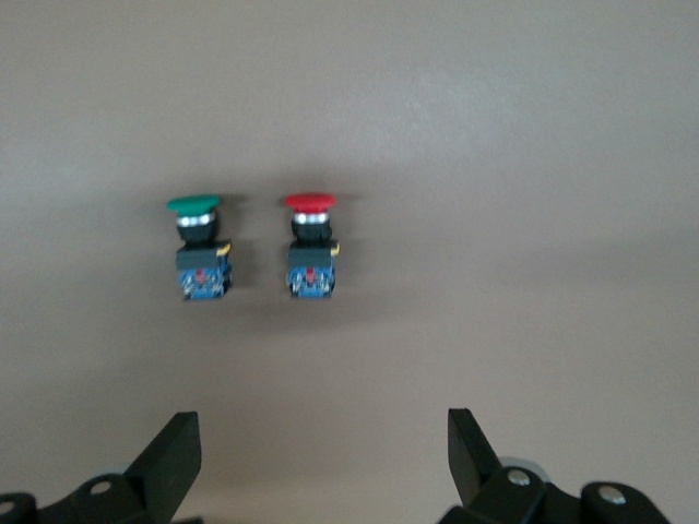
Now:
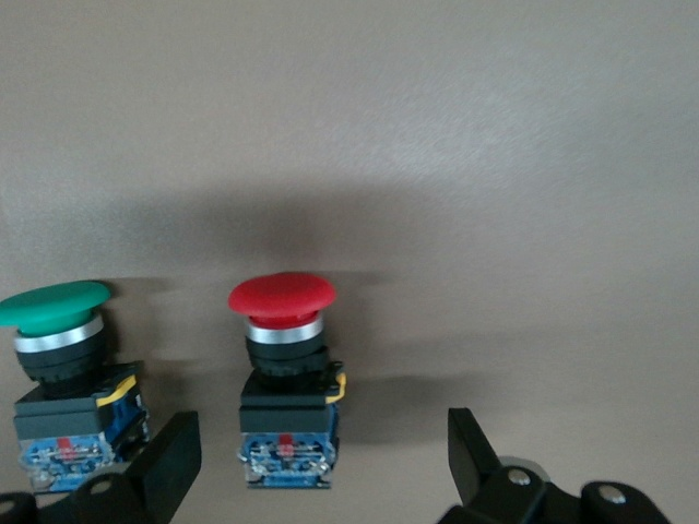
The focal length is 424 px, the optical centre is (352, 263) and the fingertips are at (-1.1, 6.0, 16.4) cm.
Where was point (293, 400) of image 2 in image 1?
[314, 251]
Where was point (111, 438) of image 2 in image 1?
[221, 272]
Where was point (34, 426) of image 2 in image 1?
[185, 263]
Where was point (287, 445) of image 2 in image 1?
[310, 274]
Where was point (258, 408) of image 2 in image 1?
[297, 255]
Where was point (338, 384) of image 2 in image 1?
[336, 246]
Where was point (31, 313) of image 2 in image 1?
[185, 206]
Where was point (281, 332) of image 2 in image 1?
[308, 216]
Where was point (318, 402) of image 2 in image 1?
[326, 252]
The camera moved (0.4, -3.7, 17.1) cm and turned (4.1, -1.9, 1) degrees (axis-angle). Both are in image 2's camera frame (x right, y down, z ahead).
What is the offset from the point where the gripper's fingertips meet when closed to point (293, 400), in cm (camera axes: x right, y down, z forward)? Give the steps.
Match in image 1: (314, 251)
Lens distortion: small
Corrected for the turn = (314, 251) rotated by (-4.1, 1.9, -1) degrees = (328, 282)
Parallax in y = 282 − 400 = -118 px
Pixels from centre = 282 − 263 = 19 px
Depth = (focal length × move down − pixels from centre × move ahead) ÷ parallax = (424 × (-3.7) − 19 × 17.1) ÷ (-118) = (-1568.8 − 324.9) ÷ (-118) = -1893.7 ÷ (-118) = 16.0 cm
Right of the camera = (x − centre x) × depth ÷ focal length = (293 − 352) × 16.0 ÷ 424 = -2.2 cm
Down from the camera = (y − centre y) × depth ÷ focal length = (400 − 263) × 16.0 ÷ 424 = 5.2 cm
Offset = (right, down, depth) − fingertips = (-2.2, 5.2, 16.0) − (-1.1, 6.0, 16.4) = (-1.1, -0.8, -0.4) cm
If I closed now, would that point be between the fingertips? yes
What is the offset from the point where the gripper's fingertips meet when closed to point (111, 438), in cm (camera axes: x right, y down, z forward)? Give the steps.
Match in image 1: (221, 272)
Lens distortion: small
Corrected for the turn = (221, 272) rotated by (-4.1, 1.9, -1) degrees = (236, 304)
Parallax in y = 304 − 438 = -134 px
Pixels from centre = 304 − 263 = 41 px
Depth = (focal length × move down − pixels from centre × move ahead) ÷ parallax = (424 × (-3.7) − 41 × 17.1) ÷ (-134) = (-1568.8 − 701.1) ÷ (-134) = -2269.9 ÷ (-134) = 16.9 cm
Right of the camera ≈ -9.7 cm
Down from the camera ≈ 7.1 cm
Offset = (right, down, depth) − fingertips = (-9.7, 7.1, 16.9) − (-1.1, 6.0, 16.4) = (-8.6, 1.1, 0.5) cm
If I closed now, would that point be between the fingertips? no
